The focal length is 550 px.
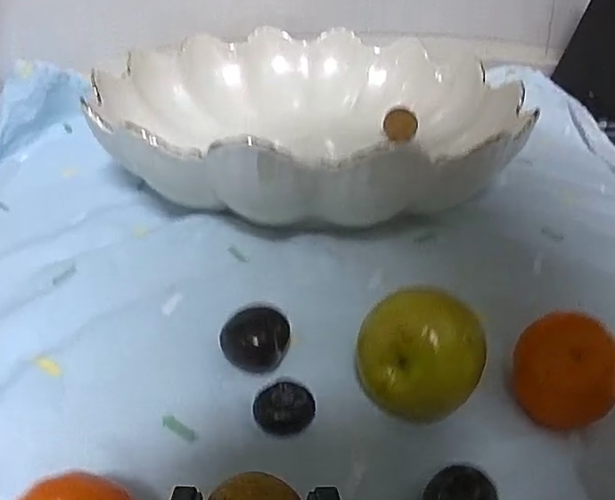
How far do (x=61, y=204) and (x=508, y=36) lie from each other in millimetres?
500

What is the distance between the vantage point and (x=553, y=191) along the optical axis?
1.210ft

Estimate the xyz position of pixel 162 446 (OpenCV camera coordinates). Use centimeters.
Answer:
(-5.1, 6.9, 18.0)

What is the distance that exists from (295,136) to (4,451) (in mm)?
303

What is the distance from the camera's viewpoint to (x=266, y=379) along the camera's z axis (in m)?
0.21

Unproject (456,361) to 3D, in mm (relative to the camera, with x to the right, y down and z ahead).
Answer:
(51, 36, 180)

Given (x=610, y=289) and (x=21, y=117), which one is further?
(x=21, y=117)

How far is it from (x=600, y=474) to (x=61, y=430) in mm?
207

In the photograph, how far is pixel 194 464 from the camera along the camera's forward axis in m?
0.17

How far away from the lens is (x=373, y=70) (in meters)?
0.44

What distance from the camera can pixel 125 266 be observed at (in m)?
0.26

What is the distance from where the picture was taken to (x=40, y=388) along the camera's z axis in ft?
0.65

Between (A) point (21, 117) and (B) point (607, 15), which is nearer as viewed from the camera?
(A) point (21, 117)

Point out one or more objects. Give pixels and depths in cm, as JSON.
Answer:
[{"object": "yellow-green apple", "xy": [422, 353], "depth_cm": 18.0}, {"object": "scalloped white bowl", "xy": [306, 177], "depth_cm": 24.2}, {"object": "pale blue cloth", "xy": [45, 329], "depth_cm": 22.5}]

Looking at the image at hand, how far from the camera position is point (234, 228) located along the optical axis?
0.30m

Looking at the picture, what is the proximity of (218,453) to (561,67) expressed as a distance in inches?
22.40

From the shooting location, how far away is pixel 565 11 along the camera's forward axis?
0.57m
